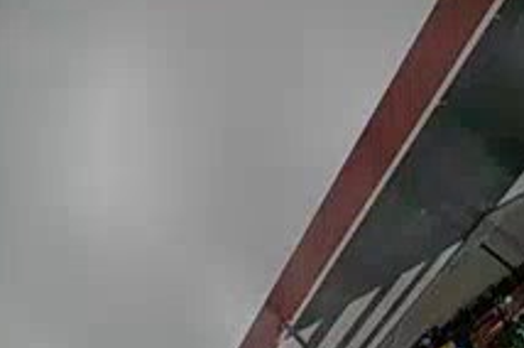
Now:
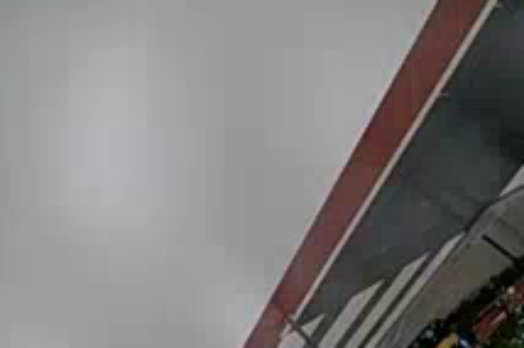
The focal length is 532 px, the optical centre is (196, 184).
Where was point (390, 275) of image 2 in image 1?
[388, 282]
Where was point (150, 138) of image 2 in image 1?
[150, 143]
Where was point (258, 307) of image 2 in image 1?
[253, 308]
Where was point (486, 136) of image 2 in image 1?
[484, 144]
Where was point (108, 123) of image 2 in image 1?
[111, 129]
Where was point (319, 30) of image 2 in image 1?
[314, 42]
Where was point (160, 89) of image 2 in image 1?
[160, 97]
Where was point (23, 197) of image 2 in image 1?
[28, 197]
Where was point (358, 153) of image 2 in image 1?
[357, 159]
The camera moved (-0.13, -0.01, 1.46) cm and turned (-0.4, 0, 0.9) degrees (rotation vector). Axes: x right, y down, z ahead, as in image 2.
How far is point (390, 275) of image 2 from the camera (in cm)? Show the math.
Match in image 1: (388, 282)
Lens distortion: small
With the camera's turn undone = (388, 282) rotated by (0.4, 0, -0.9) degrees = (389, 275)
Shift in x = 389 - 390 = -1 px, too small to triangulate
Depth by eye: about 491.2 cm
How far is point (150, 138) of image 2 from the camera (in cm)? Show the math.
Match in image 1: (150, 143)
Lens distortion: small
With the camera's turn undone = (150, 143) rotated by (0.4, 0, -0.9) degrees = (149, 140)
Shift in y = 140 - 138 = 2 px, too small to triangulate
Depth by eye: about 33.5 cm
